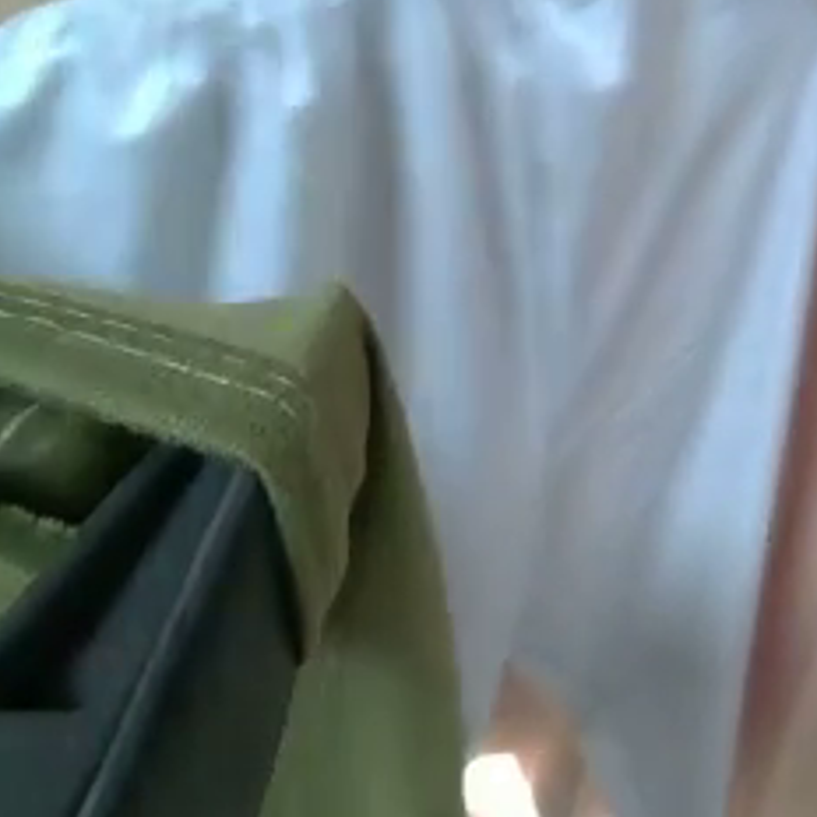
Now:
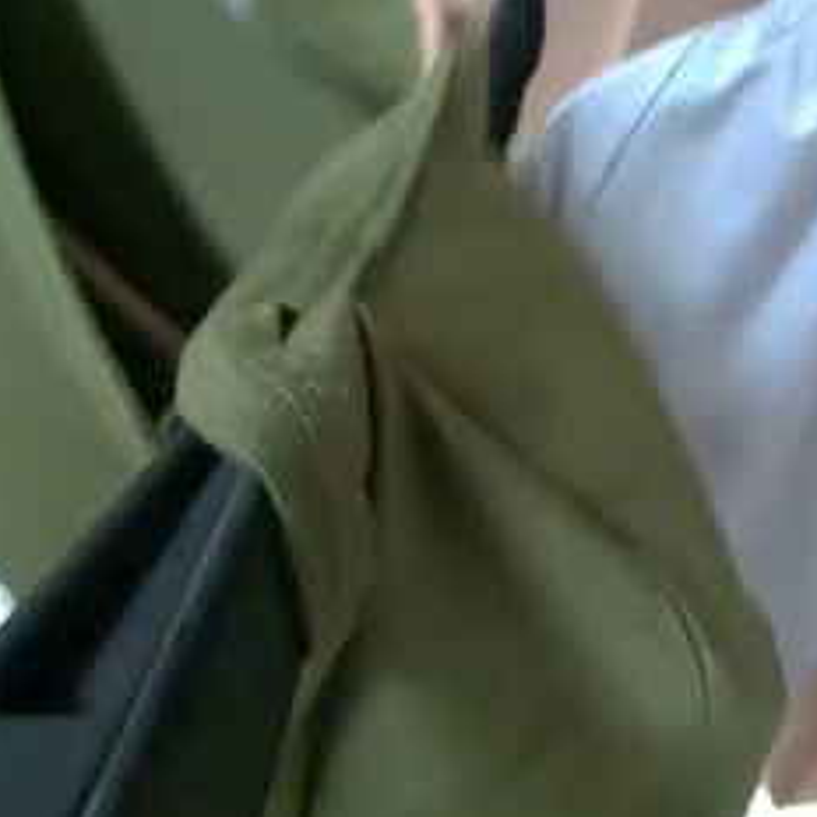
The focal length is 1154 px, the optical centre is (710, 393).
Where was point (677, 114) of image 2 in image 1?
out of view
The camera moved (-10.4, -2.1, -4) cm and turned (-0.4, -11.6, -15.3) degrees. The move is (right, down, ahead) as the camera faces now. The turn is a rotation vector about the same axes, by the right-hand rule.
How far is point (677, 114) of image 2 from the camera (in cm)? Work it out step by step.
In image 1: out of view, so can't triangulate
Depth: about 39.9 cm
